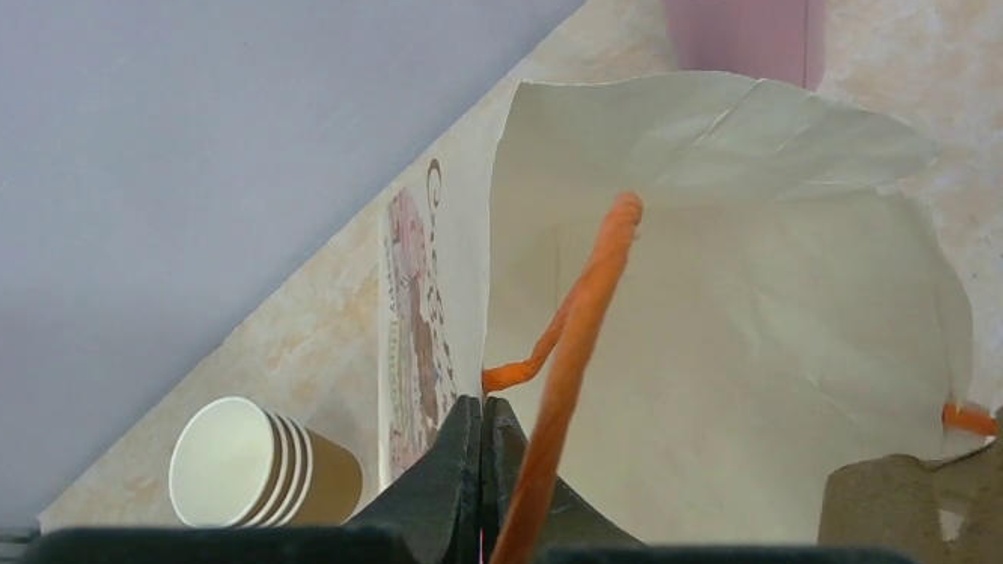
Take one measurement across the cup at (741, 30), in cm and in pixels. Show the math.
True size: about 10.2 cm
Endpoints: (669, 30), (824, 30)
Size in the image = 824 - 669 = 155 px
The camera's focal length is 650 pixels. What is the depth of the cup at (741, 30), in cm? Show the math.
Distance = focal length * true size / size in the image = 650 * 10.2 / 155 = 42.8 cm
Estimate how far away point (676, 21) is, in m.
0.432
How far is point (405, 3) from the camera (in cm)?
52.7
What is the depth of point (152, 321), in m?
0.602
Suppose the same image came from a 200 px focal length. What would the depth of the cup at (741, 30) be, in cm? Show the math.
Distance = focal length * true size / size in the image = 200 * 10.2 / 155 = 13.2 cm
